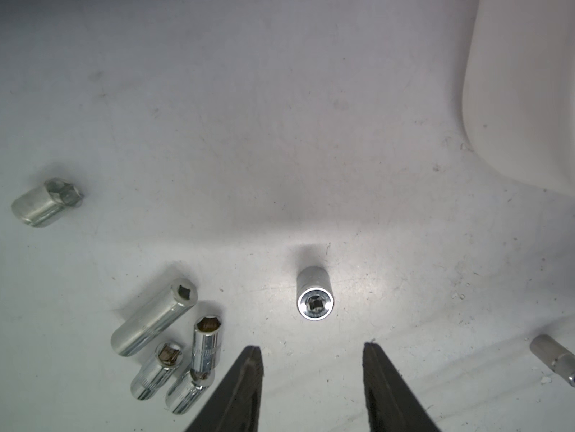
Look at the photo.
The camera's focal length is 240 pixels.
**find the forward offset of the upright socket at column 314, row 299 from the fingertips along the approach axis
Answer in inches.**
Approximately 1.3in.

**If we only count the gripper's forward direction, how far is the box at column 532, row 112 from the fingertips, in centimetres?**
1.9cm from the fingertips.

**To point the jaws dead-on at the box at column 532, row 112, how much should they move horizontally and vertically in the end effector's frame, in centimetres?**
It's 7.2cm right and 8.1cm up.

